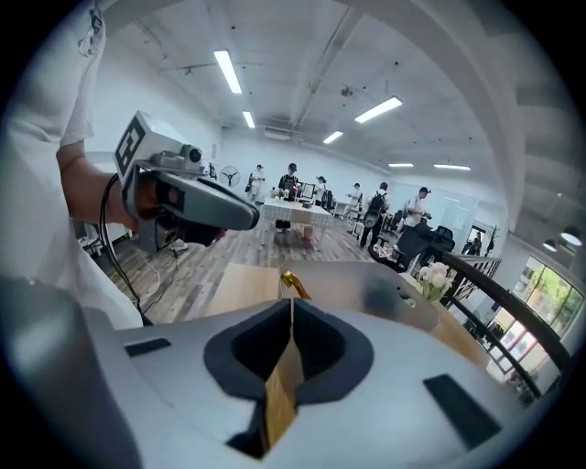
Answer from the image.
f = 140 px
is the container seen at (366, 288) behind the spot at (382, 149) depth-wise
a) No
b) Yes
a
